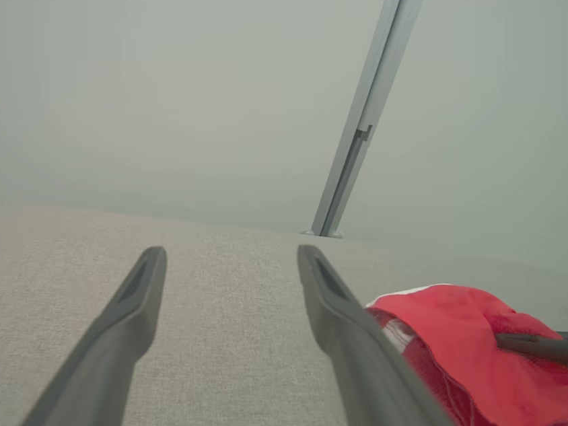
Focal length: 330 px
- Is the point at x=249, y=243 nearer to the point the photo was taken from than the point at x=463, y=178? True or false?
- true
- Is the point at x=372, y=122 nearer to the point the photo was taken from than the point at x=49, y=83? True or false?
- false
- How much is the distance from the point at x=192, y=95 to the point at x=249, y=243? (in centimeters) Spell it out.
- thirty-five centimetres
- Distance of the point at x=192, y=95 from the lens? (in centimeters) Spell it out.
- sixty-one centimetres
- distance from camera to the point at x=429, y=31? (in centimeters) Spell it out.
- sixty-nine centimetres
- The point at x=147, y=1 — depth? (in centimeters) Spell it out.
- fifty-three centimetres
